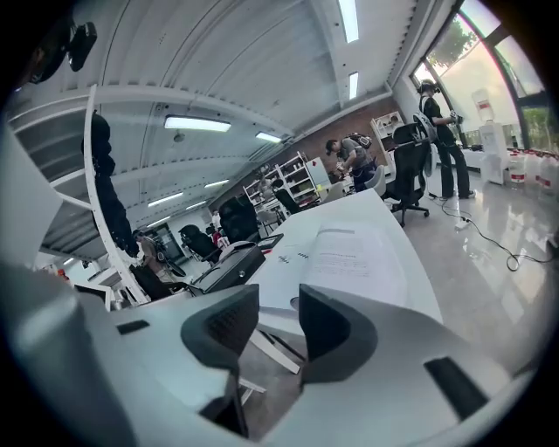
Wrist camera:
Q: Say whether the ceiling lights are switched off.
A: No, they're on.
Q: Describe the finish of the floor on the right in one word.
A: Shiny
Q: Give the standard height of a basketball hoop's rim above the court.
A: 10 feet (about 3.05 m)
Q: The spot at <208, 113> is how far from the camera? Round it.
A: Around 1.8m
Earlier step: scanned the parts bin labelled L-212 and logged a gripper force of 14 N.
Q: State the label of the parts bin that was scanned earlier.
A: The parts bin was labelled L-212.
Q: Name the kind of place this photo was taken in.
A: An office or workshop
